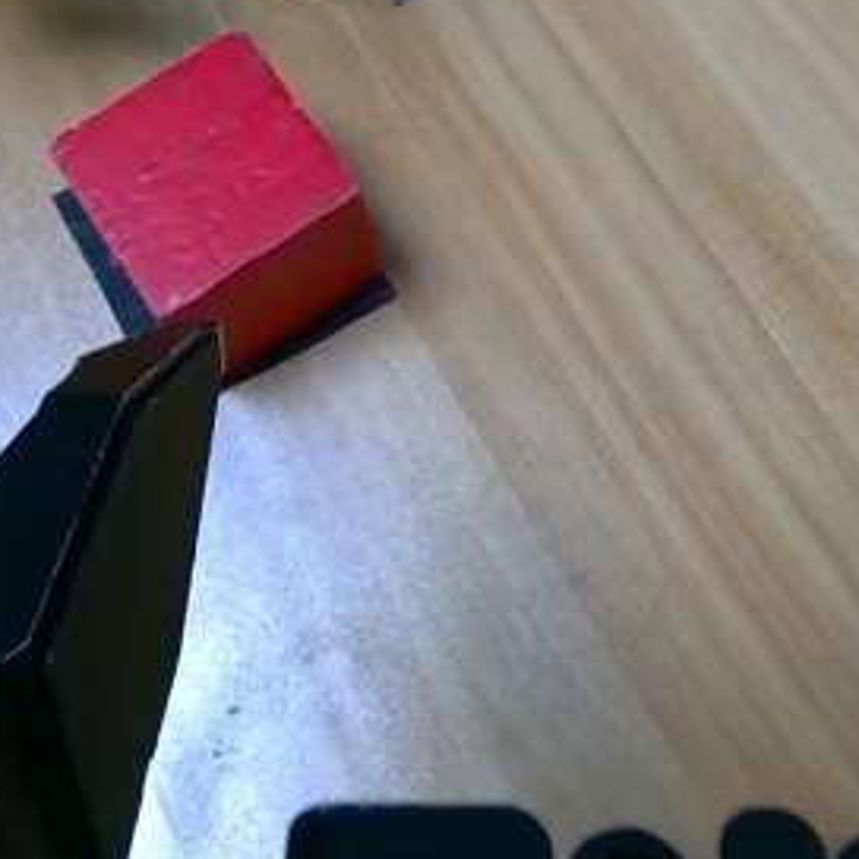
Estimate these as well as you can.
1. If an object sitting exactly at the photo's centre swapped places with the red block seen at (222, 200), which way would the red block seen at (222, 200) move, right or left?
right
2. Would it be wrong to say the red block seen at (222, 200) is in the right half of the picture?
yes
